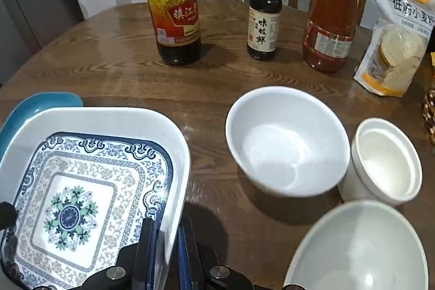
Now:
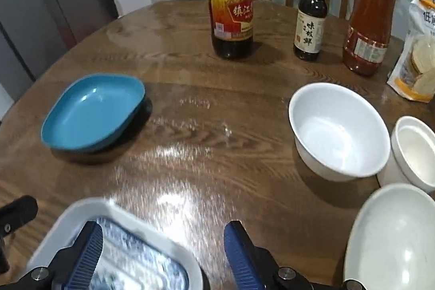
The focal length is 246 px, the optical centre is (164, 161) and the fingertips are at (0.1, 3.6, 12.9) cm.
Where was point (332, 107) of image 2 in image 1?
[281, 114]
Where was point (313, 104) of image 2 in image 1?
[257, 112]
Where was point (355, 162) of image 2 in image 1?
[309, 174]
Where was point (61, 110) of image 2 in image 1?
[8, 132]
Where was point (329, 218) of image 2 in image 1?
[278, 240]
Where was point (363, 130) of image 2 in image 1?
[318, 138]
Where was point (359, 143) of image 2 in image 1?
[313, 153]
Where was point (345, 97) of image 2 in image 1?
[297, 101]
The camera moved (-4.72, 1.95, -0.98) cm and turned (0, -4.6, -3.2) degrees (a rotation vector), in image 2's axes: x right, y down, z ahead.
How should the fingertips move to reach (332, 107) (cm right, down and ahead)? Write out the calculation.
In image 1: (281, 114)
Lens distortion: too large to triangulate
Estimated depth ~ 22.6 cm
Right of the camera ~ 19.0 cm
Down from the camera ~ -6.1 cm
From the fingertips = (right, down, depth) - fingertips = (19.0, -6.1, 22.6) - (0.1, 3.6, 12.9) = (18.9, -9.7, 9.7) cm
Between the fingers? no
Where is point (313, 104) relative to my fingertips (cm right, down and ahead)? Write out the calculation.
In image 1: (257, 112)
Lens distortion: too large to triangulate
Estimated depth ~ 22.9 cm
Right of the camera ~ 16.4 cm
Down from the camera ~ -6.3 cm
From the fingertips = (right, down, depth) - fingertips = (16.4, -6.3, 22.9) - (0.1, 3.6, 12.9) = (16.3, -9.9, 10.0) cm
Between the fingers? no
